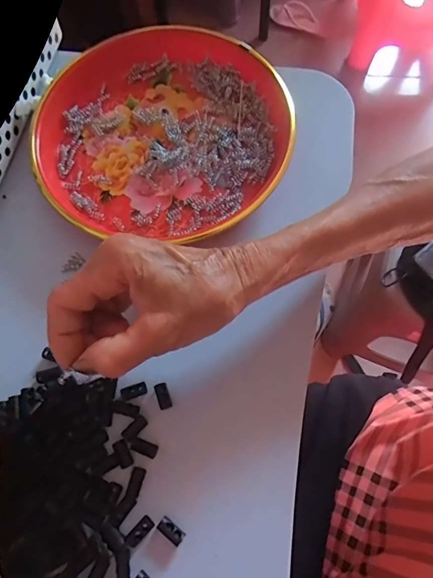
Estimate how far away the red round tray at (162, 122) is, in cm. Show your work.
Edge pixels: (29, 135), (294, 134)
Real size: about 23.4 cm
Size in the image = sqrt((294 - 29)^2 + (135 - 134)^2) = 265 px
Focal length: about 400 px
Depth = focal length * real size / size in the image = 400 * 23.4 / 265 = 35.3 cm
